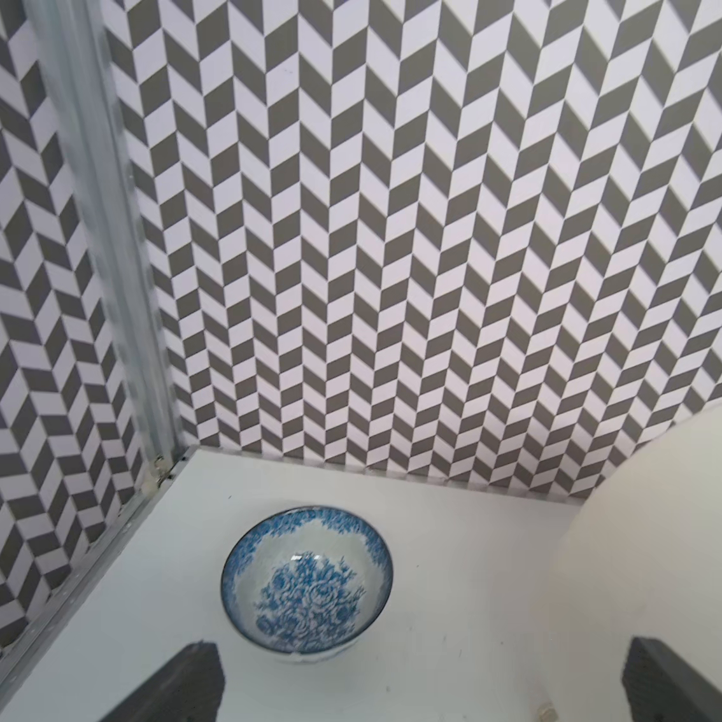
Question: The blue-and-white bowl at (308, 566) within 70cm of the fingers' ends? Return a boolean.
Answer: True

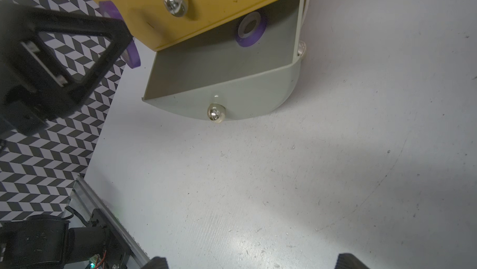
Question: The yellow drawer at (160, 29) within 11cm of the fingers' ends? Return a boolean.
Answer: False

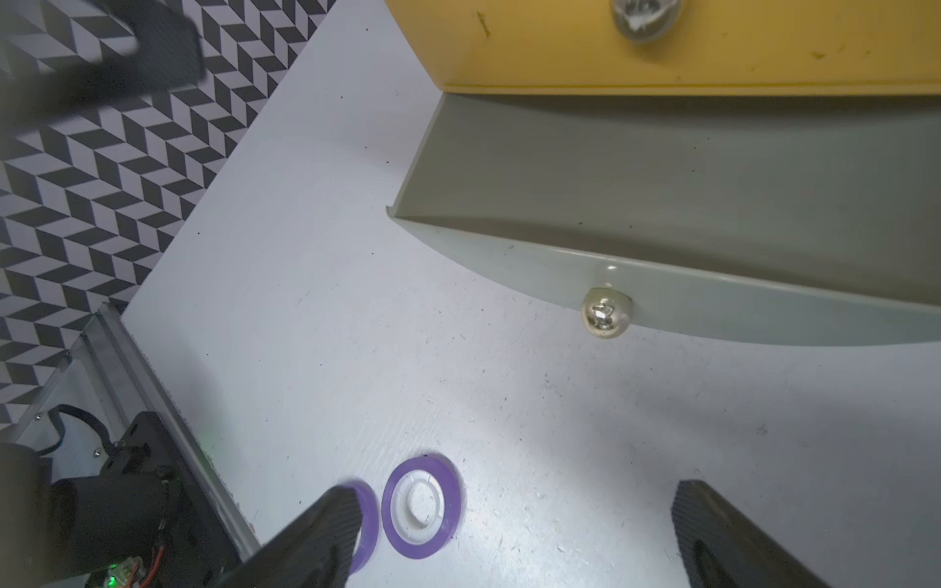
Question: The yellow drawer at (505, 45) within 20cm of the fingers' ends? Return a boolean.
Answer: True

